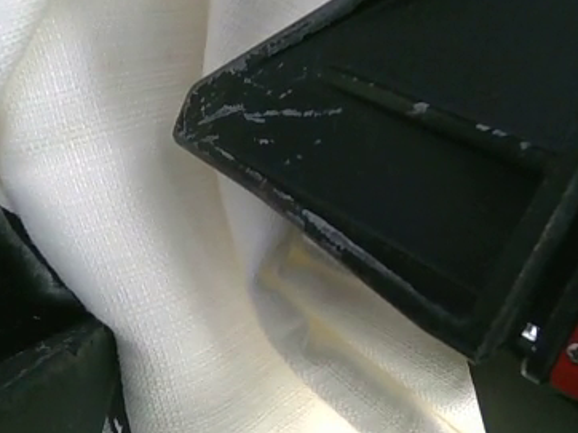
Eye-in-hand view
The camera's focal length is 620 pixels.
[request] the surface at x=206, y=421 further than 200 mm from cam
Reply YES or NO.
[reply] NO
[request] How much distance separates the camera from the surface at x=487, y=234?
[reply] 79 mm
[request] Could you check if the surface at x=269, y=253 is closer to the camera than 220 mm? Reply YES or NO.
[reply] YES
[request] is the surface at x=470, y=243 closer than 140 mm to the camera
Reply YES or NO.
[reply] YES
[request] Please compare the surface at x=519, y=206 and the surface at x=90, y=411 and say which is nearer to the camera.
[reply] the surface at x=519, y=206
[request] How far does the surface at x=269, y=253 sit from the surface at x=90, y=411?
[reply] 54 mm
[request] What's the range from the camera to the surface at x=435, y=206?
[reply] 85 mm
